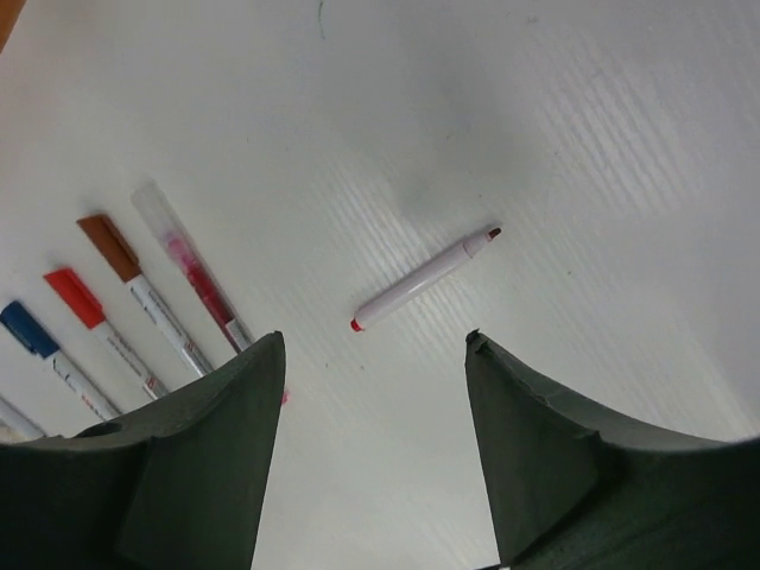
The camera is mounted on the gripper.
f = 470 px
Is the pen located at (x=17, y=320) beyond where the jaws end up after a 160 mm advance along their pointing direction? no
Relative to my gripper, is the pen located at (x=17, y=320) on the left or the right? The pen located at (x=17, y=320)? left.
